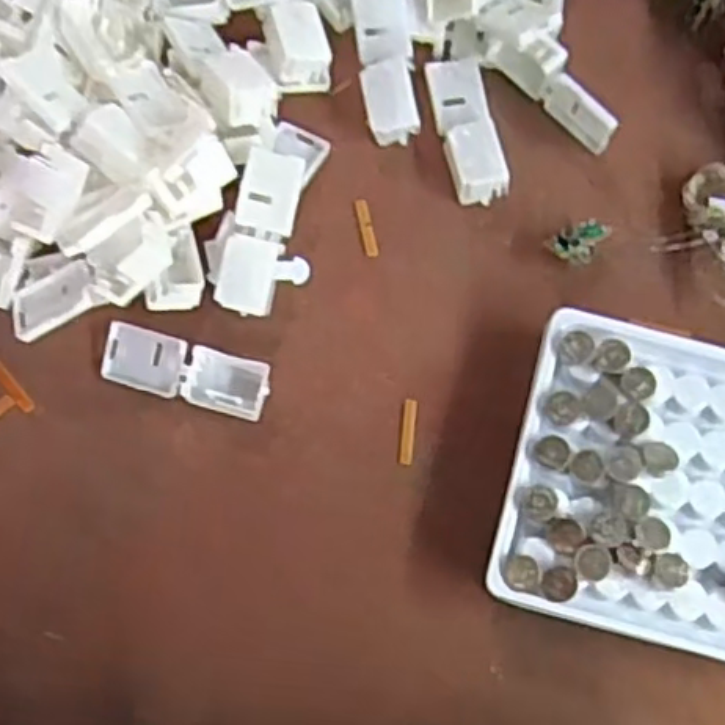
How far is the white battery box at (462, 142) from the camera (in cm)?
32.4
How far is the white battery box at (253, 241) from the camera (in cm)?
30.5
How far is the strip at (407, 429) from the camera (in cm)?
30.2
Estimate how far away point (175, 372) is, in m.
0.296
